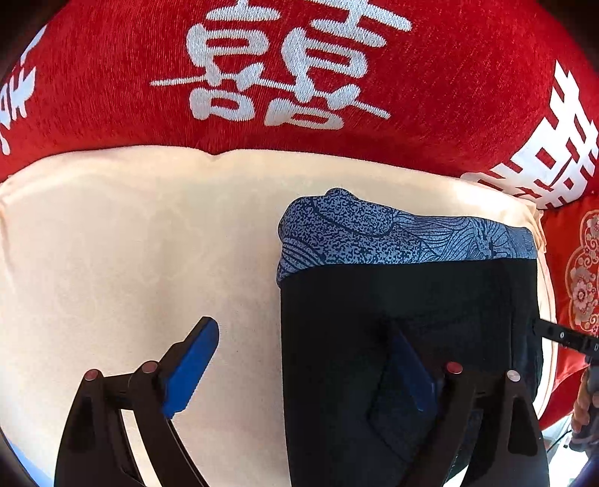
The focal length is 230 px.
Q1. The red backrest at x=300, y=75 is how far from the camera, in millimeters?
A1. Maybe 135 mm.

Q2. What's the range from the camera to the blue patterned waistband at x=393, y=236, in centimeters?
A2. About 11.9 cm.

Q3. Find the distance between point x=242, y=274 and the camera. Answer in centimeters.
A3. That's 17.7 cm.

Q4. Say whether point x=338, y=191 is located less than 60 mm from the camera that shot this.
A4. No

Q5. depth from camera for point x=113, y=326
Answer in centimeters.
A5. Maybe 13.8 cm.

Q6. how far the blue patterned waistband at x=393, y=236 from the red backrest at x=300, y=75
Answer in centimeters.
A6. approx 13.5 cm

